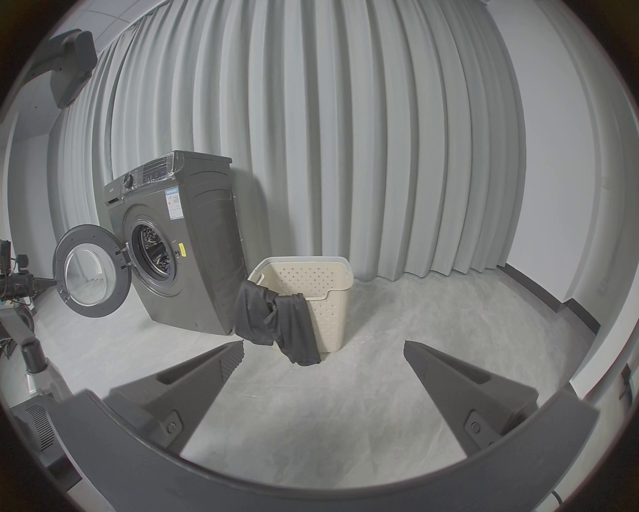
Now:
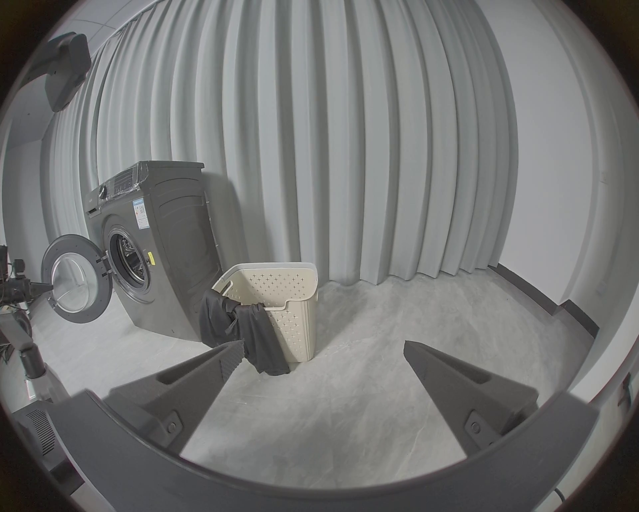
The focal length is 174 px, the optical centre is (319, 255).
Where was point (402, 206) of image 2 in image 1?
[419, 206]
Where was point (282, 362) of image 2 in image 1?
[315, 351]
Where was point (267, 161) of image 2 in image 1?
[294, 159]
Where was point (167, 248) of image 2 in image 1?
[200, 240]
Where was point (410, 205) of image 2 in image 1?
[427, 206]
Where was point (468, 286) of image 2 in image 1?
[478, 284]
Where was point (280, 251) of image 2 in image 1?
[304, 248]
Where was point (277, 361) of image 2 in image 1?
[311, 350]
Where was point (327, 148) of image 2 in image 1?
[352, 150]
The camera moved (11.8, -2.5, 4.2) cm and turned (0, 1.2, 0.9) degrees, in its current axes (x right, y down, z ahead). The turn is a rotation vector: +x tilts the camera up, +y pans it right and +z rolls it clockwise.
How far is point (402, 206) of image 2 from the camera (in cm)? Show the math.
In image 1: (419, 206)
Lens distortion: too large to triangulate
Depth by eye ≈ 100.5 cm
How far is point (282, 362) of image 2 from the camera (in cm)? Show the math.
In image 1: (315, 351)
Lens distortion: too large to triangulate
Depth by eye ≈ 58.2 cm
